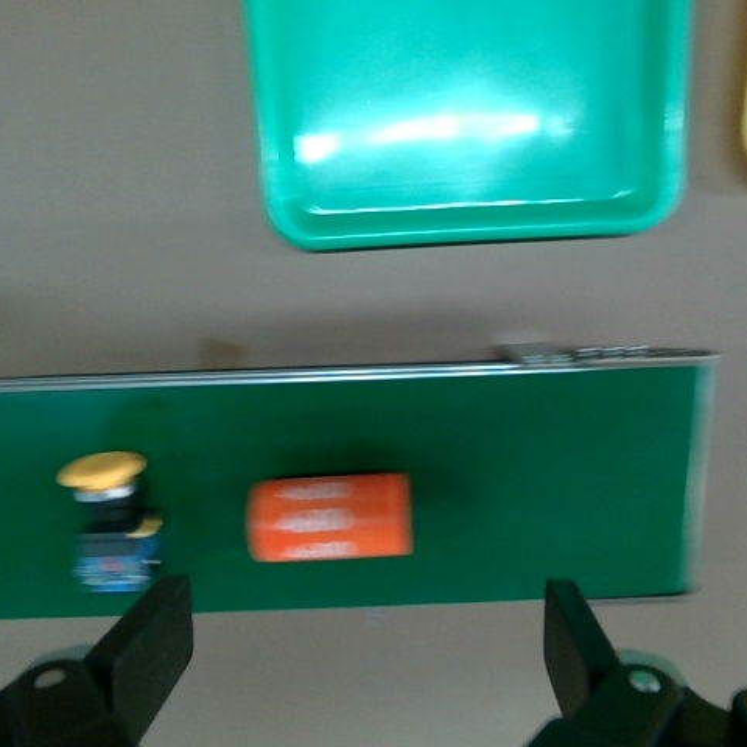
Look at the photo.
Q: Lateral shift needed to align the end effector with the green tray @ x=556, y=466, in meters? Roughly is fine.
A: 0.10 metres to the right, more or less.
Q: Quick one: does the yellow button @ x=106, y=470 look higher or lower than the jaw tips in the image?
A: The yellow button @ x=106, y=470 is higher in the image.
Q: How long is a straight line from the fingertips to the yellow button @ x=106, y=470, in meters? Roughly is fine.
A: The yellow button @ x=106, y=470 is 0.24 metres away.
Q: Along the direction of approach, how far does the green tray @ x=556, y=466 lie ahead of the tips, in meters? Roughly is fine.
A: Still 0.19 metres.
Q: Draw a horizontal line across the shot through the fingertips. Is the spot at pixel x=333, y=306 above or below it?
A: The spot at pixel x=333, y=306 appears above the fingertips in the shot.
